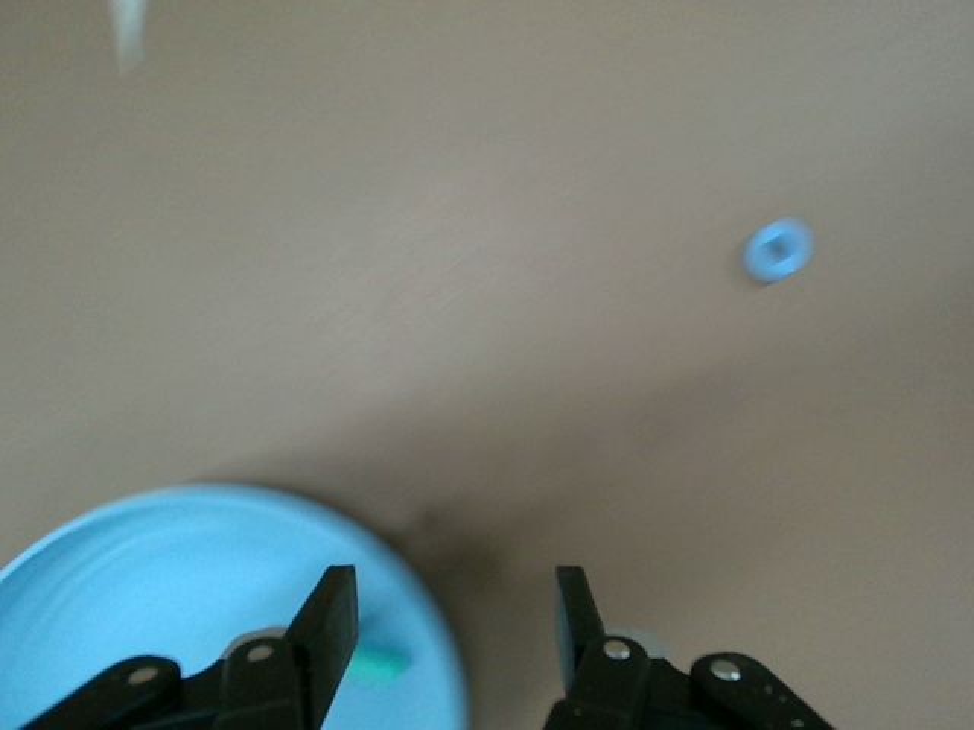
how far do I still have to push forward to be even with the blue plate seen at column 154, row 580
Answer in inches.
approximately 2.6 in
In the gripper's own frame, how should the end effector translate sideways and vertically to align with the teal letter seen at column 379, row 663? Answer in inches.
1.3 in to the left, 2.3 in down
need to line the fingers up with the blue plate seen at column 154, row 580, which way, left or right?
left
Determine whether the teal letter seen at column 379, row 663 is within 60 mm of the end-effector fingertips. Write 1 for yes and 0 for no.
0
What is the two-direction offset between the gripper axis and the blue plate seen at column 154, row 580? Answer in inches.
4.9 in to the left, 1.1 in down
